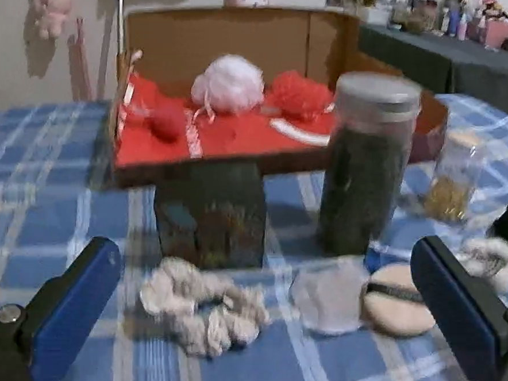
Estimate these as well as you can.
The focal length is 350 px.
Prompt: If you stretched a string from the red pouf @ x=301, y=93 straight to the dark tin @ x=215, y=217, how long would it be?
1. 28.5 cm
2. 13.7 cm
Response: 1.

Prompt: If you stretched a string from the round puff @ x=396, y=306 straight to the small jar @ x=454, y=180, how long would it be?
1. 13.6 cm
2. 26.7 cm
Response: 1.

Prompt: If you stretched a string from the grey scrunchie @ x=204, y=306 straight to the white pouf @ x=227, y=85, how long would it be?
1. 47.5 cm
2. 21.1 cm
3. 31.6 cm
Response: 3.

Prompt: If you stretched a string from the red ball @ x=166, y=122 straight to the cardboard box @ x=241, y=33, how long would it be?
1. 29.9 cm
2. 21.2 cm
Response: 2.

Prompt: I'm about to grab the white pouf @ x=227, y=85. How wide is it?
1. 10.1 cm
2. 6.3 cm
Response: 1.

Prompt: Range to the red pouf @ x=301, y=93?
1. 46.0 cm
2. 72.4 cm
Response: 1.

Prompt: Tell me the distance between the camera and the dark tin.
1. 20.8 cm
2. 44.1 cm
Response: 1.

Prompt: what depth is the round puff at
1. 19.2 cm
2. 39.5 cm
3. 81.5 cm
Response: 1.

